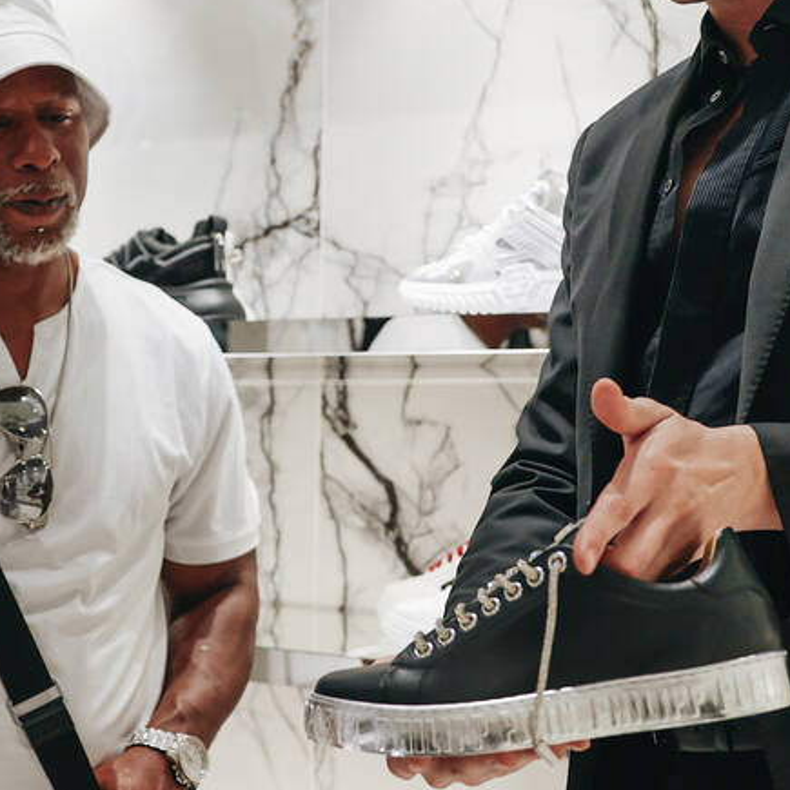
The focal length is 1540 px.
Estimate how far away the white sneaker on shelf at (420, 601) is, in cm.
261.9
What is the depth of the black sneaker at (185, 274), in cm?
306.2
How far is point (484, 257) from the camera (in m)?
2.668
